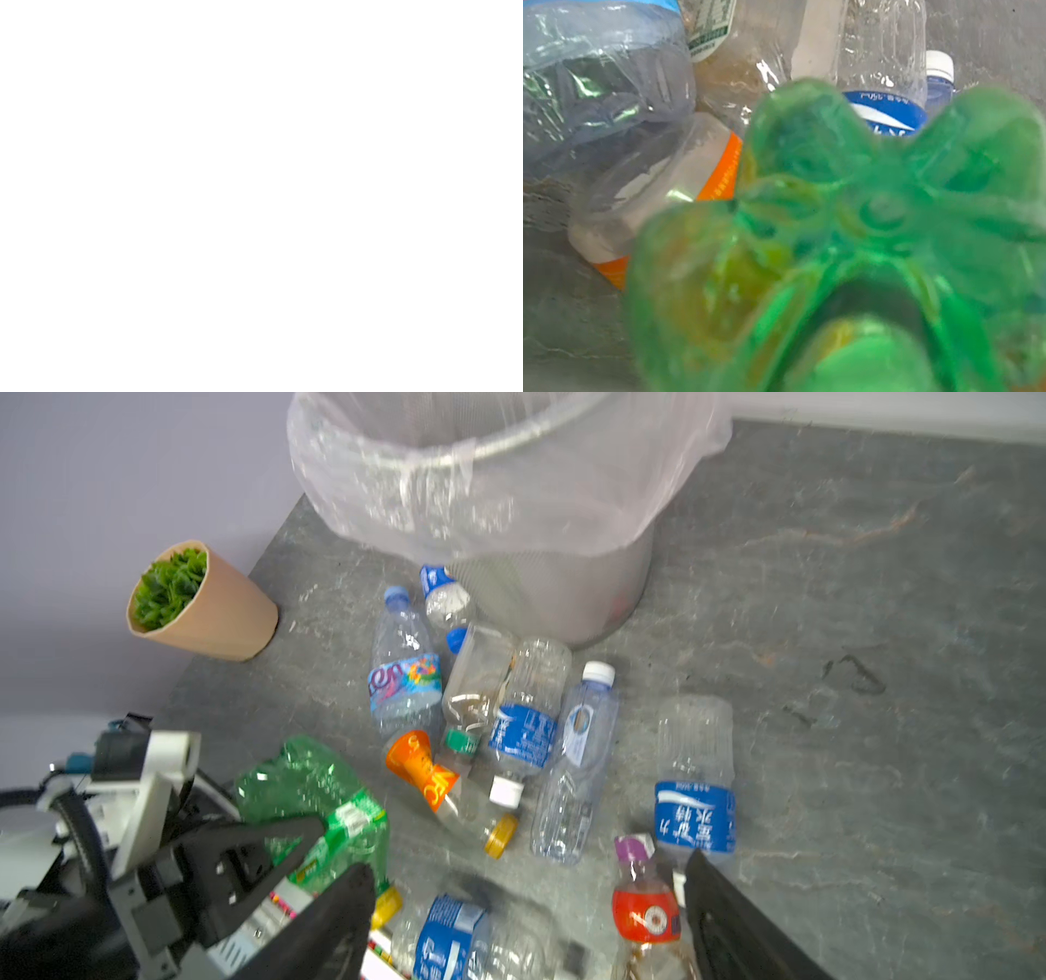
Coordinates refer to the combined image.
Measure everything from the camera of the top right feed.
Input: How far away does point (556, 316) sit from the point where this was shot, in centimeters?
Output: 19.3 cm
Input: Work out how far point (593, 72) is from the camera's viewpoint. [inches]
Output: 6.4 in
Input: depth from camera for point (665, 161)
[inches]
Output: 6.3 in
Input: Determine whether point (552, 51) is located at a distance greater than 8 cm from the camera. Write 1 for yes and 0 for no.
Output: 1
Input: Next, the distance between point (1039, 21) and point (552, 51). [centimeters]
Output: 58.0 cm
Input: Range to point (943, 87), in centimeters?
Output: 31.5 cm
